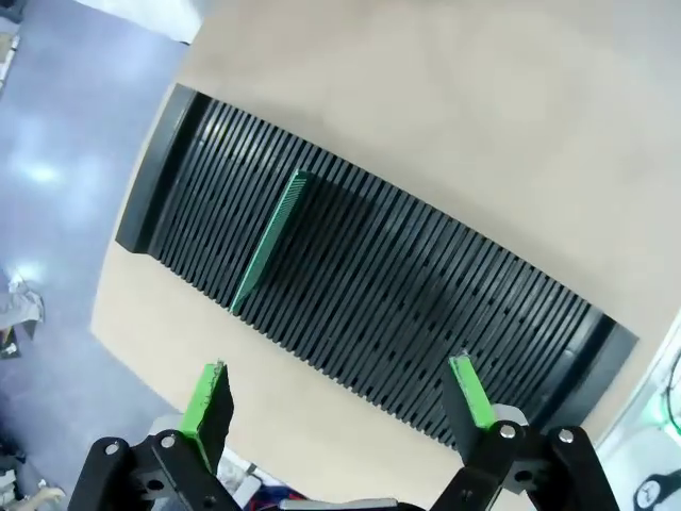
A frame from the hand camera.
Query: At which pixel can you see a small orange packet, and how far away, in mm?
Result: Not found
